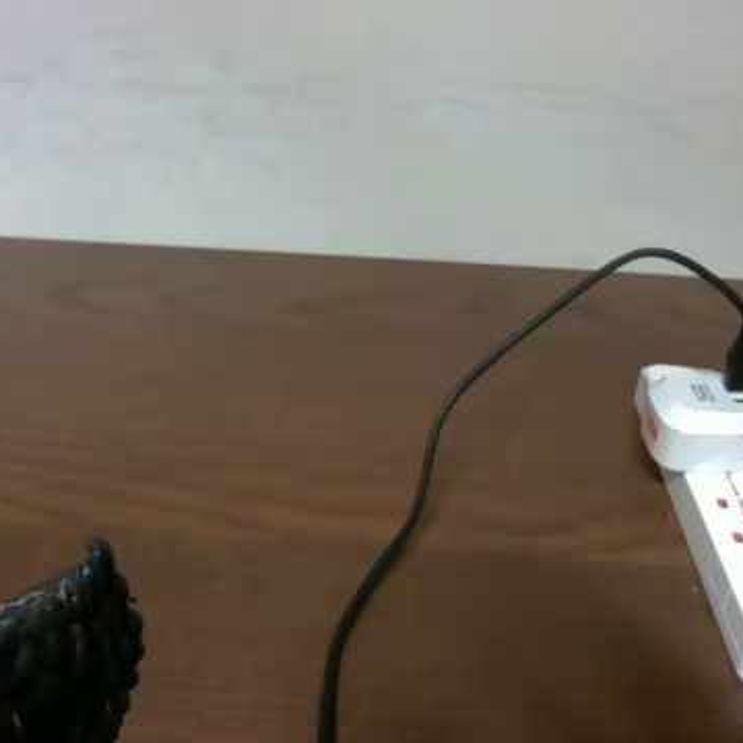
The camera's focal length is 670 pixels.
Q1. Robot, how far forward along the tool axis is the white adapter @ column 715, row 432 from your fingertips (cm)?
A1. 21.7

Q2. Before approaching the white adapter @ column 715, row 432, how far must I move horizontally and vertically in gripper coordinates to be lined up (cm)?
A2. 13.0 to the right and 9.5 down

